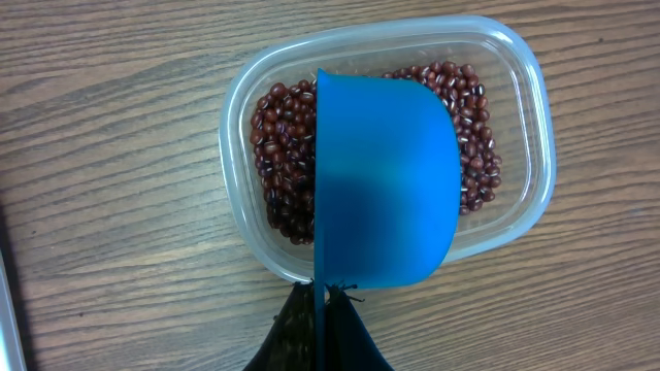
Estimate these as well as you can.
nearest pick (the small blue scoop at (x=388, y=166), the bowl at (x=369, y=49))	small blue scoop
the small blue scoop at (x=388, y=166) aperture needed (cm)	4.3
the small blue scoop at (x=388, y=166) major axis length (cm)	6.7
